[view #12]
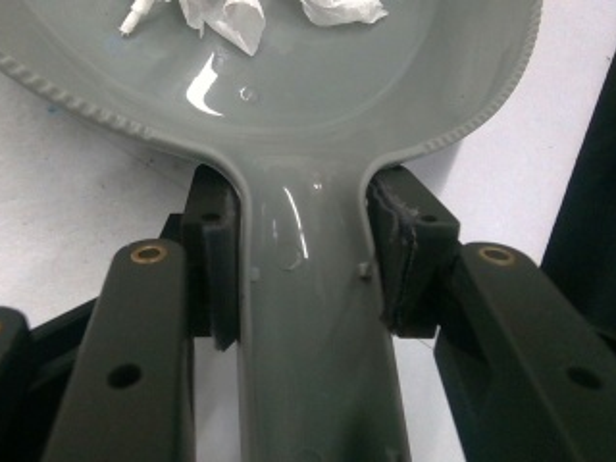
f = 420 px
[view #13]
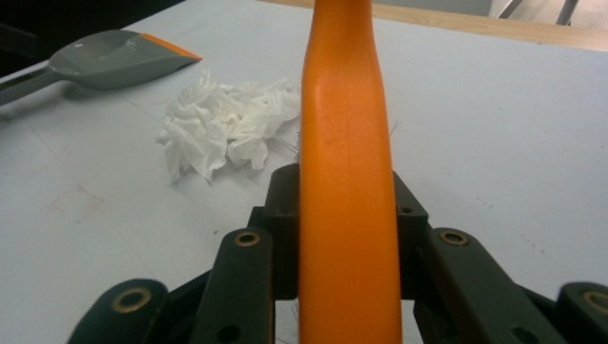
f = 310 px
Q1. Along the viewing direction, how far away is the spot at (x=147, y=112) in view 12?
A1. ~10.5 cm

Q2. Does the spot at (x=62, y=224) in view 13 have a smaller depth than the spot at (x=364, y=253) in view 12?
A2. No

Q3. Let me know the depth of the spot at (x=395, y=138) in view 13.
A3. ~25.2 cm

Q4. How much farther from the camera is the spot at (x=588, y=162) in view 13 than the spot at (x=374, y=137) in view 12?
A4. 8.8 cm

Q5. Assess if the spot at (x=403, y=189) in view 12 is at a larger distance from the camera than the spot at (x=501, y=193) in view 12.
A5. No

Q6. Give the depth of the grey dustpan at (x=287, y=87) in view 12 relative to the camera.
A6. ~12.4 cm

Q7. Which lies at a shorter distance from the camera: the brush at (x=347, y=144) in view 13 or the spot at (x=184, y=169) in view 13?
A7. The brush at (x=347, y=144) in view 13

